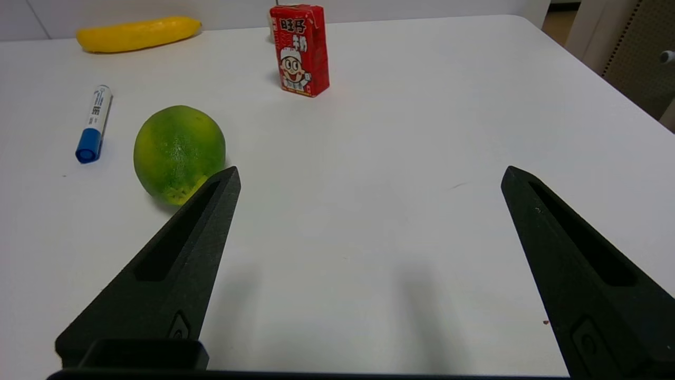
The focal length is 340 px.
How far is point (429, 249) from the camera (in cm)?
22.6
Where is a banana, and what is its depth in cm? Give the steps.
Position in the image: (132, 36)
Edge pixels: (137, 22), (141, 48)
Apparent size = √((141 − 137)² + (48 − 22)²) = 26 px
Real size ≈ 3.8 cm
Depth = focal length × real size ÷ apparent size = 340 × 3.8 ÷ 26 = 49.7 cm
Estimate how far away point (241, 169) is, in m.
0.30
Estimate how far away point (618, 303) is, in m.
0.07
